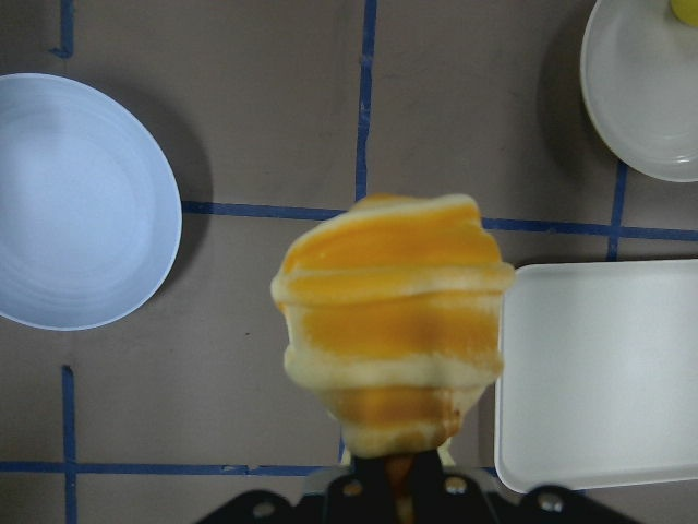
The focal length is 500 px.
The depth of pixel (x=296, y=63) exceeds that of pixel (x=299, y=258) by 279 mm.
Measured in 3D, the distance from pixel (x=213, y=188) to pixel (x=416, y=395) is 342 mm.
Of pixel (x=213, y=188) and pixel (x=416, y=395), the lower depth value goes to pixel (x=416, y=395).
